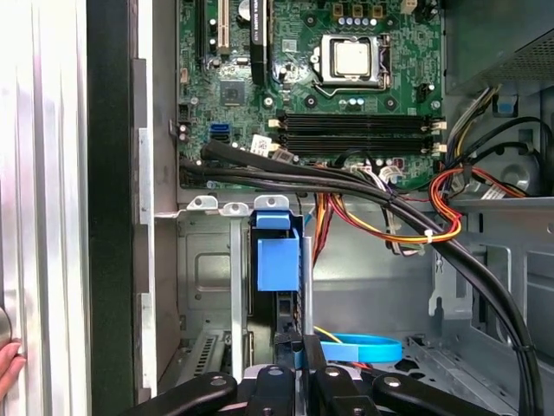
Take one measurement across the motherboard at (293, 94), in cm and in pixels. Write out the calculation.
True size ≈ 24.5 cm
Endpoints: (178, 94), (441, 94)
Size in the image = 441 − 178 = 263 px
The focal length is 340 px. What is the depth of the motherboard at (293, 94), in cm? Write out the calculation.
Depth = focal length × true size ÷ size in the image = 340 × 24.5 ÷ 263 = 31.7 cm
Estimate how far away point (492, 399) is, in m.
0.229
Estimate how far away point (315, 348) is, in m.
0.137
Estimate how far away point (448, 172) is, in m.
0.290
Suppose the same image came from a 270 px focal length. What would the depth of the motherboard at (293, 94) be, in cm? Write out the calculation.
Depth = focal length × true size ÷ size in the image = 270 × 24.5 ÷ 263 = 25.2 cm
